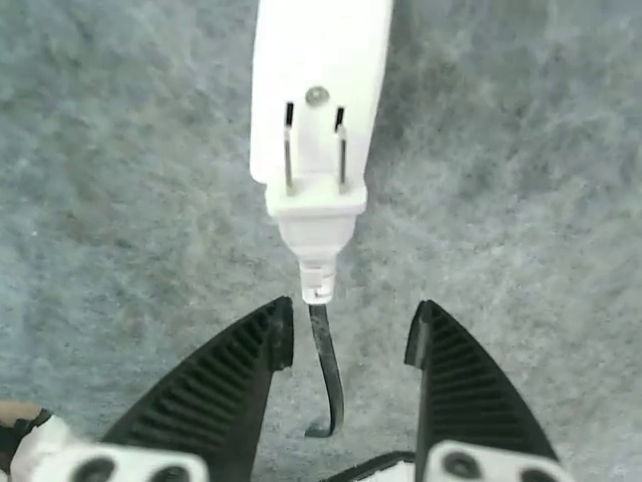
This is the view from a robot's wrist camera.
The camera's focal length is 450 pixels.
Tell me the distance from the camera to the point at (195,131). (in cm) Around 12.8cm
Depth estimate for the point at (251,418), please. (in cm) Around 9.6cm
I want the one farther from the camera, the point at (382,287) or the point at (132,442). The point at (382,287)
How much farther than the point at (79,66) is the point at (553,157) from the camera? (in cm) Around 2.3cm
